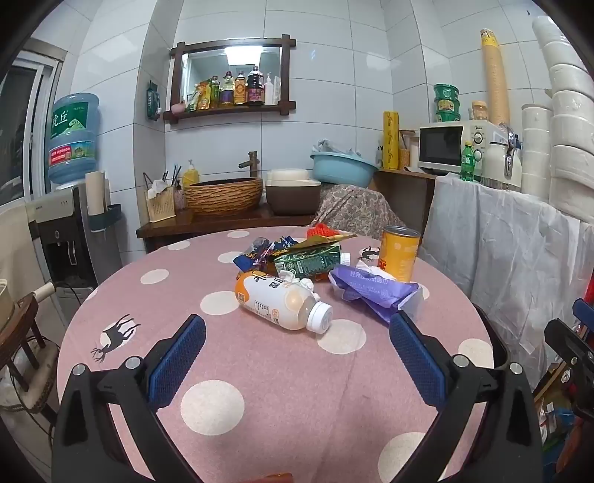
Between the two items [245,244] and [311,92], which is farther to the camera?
[311,92]

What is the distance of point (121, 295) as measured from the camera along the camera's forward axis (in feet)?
1.14

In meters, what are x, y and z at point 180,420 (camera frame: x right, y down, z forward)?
(-0.116, 0.169, 0.156)

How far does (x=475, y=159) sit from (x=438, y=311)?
69.9 centimetres

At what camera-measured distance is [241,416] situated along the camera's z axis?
17.3 centimetres

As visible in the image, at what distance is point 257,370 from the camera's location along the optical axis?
23.2cm

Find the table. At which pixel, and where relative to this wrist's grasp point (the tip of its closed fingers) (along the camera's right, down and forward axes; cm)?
(282,372), offset (-1.7, 10.4, 10.2)

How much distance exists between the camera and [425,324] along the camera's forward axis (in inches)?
11.69

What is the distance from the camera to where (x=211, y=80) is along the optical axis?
3.084 ft

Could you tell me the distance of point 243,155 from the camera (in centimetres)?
121.7

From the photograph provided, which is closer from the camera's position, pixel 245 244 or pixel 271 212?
pixel 245 244

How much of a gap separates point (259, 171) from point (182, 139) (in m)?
0.52

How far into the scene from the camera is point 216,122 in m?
1.11

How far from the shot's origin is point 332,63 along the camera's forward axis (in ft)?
3.56

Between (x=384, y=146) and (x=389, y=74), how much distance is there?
64.4cm

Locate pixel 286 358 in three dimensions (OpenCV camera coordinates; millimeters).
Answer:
(-15, 131, 253)

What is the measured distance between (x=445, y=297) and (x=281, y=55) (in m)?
1.46

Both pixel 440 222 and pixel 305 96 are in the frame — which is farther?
pixel 305 96
